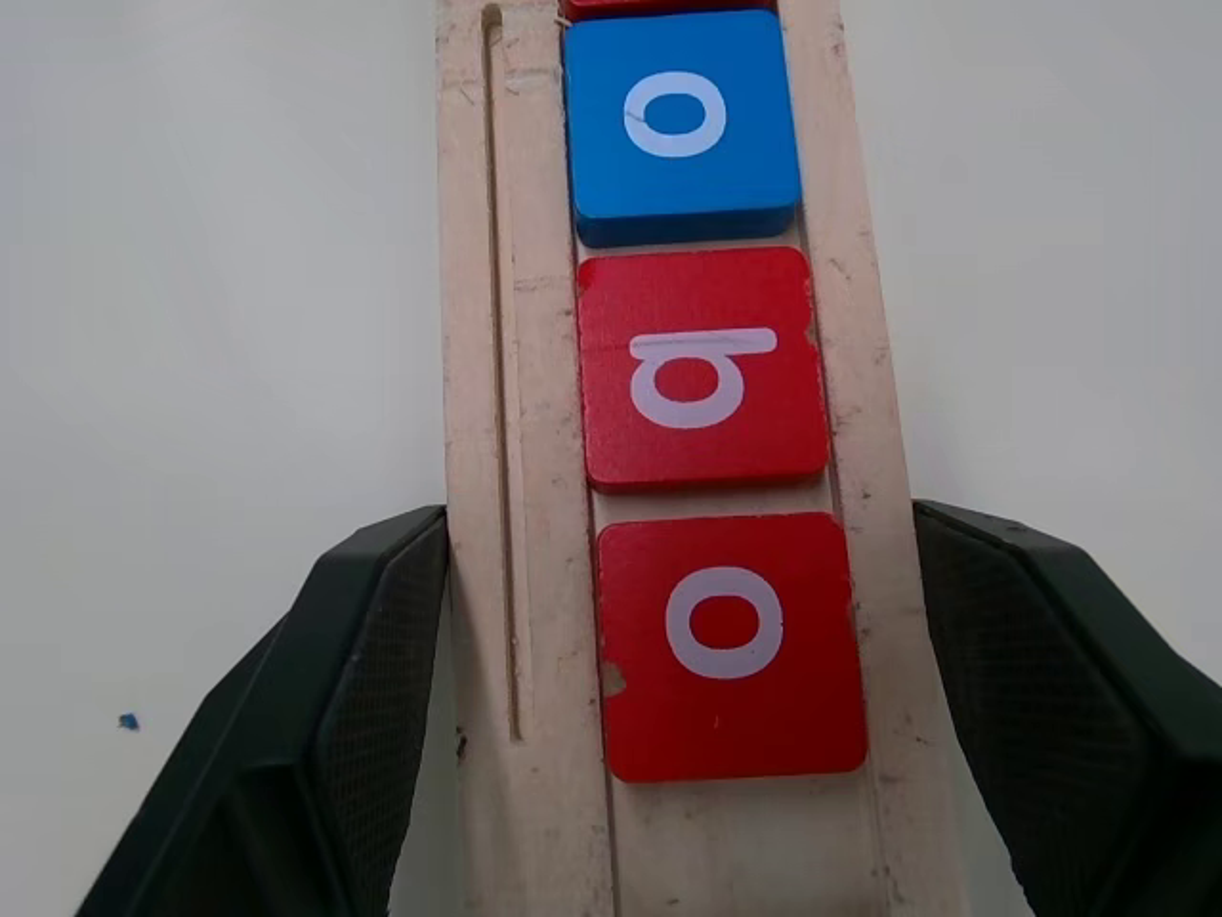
Prompt: Can you estimate how wide the red block at <732, 673> actually is? (in cm) No need to be exact. Answer in JSON.
Response: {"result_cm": 3}

Prompt: Tell me how far into the scene the red block at <732, 673> sits, measured from the camera. (in cm) No need to be exact. Answer in JSON.
Response: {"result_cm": 9}

